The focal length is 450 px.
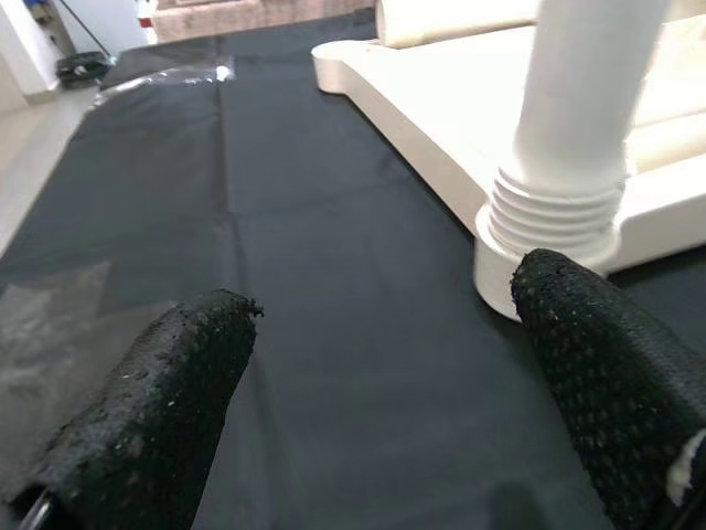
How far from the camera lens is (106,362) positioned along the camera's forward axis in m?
0.209

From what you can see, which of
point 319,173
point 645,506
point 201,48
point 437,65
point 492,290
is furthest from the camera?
point 201,48

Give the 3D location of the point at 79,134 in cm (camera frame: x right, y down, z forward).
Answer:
(-27.1, -12.8, 43.8)

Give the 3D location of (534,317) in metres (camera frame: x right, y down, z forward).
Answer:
(0.036, 0.010, 0.090)

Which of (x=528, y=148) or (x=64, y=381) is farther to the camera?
(x=64, y=381)

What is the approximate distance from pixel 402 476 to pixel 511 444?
1.62 inches

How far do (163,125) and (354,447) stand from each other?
1.251 ft

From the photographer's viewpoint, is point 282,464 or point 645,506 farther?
point 282,464

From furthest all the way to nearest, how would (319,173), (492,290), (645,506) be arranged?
1. (319,173)
2. (492,290)
3. (645,506)

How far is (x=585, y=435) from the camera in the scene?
0.249ft

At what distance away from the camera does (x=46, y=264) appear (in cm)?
27.5

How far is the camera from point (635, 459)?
6.5 centimetres

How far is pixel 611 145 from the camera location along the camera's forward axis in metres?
0.153

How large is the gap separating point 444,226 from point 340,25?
539mm

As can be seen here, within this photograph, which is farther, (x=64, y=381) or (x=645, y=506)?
(x=64, y=381)

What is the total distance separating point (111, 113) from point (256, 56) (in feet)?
0.669

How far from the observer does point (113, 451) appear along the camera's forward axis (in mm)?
55

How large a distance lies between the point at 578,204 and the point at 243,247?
183 mm

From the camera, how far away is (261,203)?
0.999 feet

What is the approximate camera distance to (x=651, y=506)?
0.062 m

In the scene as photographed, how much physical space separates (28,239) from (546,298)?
335 millimetres

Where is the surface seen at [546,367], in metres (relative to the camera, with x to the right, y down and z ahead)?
(0.037, 0.020, 0.088)

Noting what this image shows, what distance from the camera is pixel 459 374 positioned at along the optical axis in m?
0.186
